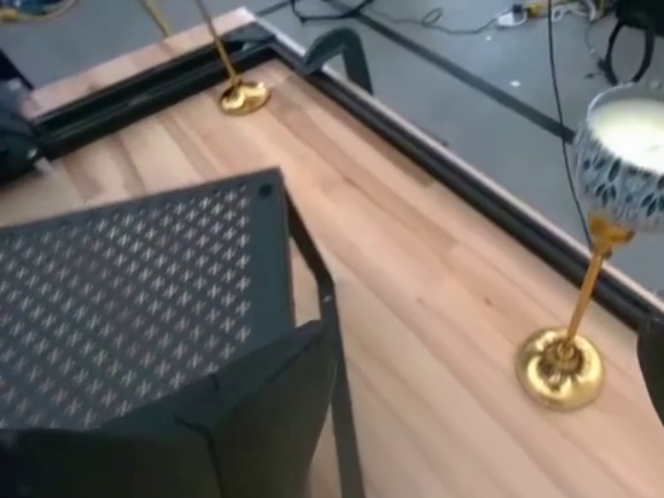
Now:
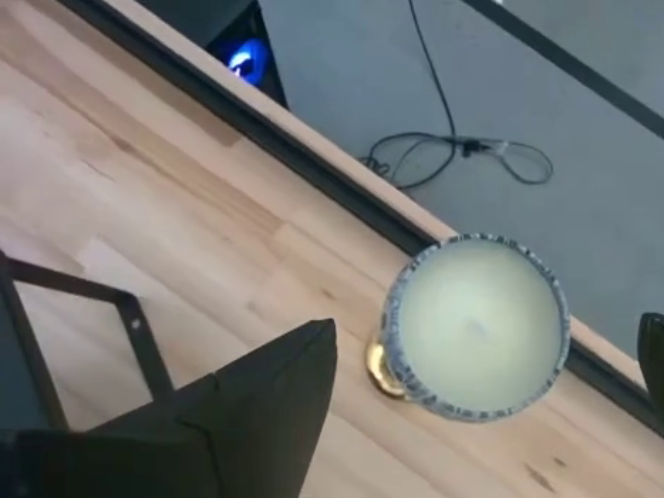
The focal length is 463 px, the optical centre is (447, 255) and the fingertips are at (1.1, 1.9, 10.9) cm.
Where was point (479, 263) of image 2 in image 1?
[654, 115]
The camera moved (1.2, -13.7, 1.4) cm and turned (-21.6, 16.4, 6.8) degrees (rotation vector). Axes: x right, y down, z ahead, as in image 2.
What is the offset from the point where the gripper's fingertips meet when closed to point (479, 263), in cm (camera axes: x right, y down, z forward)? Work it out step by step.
In image 1: (654, 115)
Lens distortion: small
Corrected for the turn = (654, 115) rotated by (21.6, -16.4, -6.8) degrees = (505, -109)
Shift in y = -109 - 263 = -372 px
Pixels from centre = -109 - 255 = -364 px
Depth = (focal length × move down - pixels from centre × move ahead) / shift = (463 × (-13.7) - (-364) × 1.4) / (-372) = (-6343.1 - (-509.6)) / (-372) = -5833.5 / (-372) = 15.7 cm
Right of the camera = (x - centre x) × depth / focal length = (479 - 447) × 15.7 / 463 = 1.1 cm
Down from the camera = (y - centre y) × depth / focal length = (263 - 255) × 15.7 / 463 = 0.3 cm
Offset = (right, down, depth) - fingertips = (1.1, 0.3, 15.7) - (1.1, 1.9, 10.9) = (0.0, -1.6, 4.8) cm
Between the fingers? no
